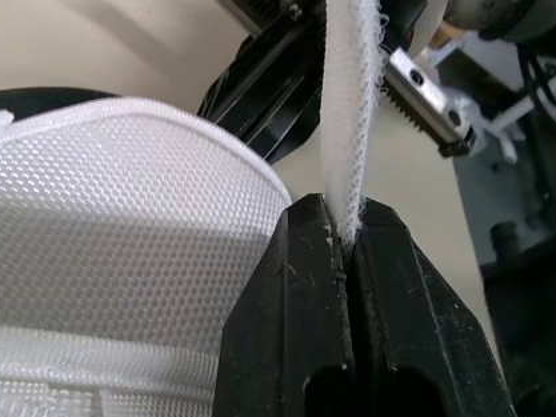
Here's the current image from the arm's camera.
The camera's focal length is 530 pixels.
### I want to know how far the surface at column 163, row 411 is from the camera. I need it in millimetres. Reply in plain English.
Around 85 mm.

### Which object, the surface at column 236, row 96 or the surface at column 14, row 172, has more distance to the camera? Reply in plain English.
The surface at column 236, row 96 is the more distant one.

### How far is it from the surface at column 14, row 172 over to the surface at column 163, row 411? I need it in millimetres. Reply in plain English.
roughly 48 mm

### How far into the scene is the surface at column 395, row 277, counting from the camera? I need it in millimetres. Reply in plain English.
Around 67 mm.

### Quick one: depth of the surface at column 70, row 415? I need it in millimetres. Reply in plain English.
About 79 mm.

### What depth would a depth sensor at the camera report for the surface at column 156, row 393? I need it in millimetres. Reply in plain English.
About 86 mm from the camera.

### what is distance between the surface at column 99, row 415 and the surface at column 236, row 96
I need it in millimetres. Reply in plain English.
I'd say 90 mm.

